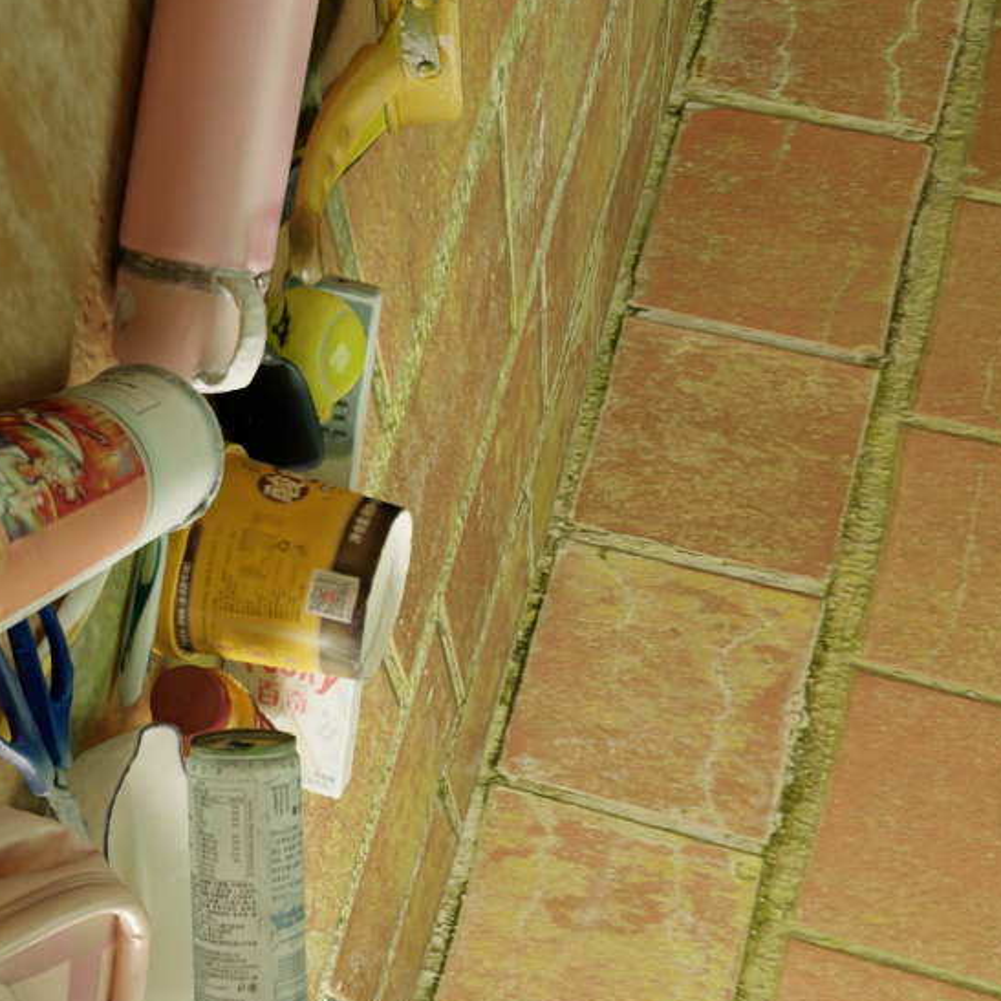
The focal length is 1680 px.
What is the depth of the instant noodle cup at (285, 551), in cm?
87.8
